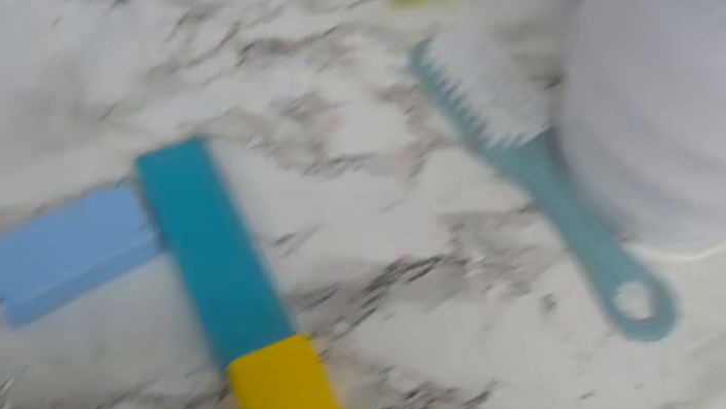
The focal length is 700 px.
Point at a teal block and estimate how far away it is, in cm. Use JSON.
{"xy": [212, 250], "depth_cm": 25.6}
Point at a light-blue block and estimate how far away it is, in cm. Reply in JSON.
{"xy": [65, 250], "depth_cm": 25.0}
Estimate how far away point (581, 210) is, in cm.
29.6
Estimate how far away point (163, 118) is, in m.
0.298
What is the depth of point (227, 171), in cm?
29.0
